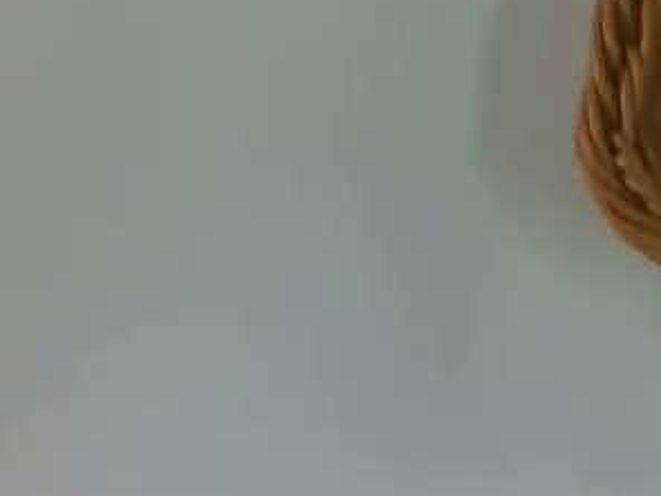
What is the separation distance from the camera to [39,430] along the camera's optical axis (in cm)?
37.0

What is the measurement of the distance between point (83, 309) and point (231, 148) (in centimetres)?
5.9

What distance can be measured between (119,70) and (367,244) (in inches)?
3.38

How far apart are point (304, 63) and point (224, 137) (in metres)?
0.031

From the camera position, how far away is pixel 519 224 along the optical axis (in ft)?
1.224

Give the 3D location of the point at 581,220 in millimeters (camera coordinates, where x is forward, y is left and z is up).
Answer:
(372, -69, 8)

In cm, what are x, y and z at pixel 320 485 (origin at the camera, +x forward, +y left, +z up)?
(36.3, 0.3, -6.3)

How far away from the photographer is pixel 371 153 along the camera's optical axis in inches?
14.96

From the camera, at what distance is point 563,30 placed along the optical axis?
383 mm

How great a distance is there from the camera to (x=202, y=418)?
0.368 m

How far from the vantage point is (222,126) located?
385mm

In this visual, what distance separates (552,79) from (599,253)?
5.1cm

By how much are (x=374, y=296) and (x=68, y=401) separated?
0.085 metres

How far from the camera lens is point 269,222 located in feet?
1.240

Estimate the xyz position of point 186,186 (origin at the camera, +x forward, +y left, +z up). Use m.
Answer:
(0.381, 0.040, 0.017)

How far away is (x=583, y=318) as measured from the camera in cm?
36.7

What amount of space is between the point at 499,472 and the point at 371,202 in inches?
3.19

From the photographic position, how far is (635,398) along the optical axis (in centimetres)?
36.1
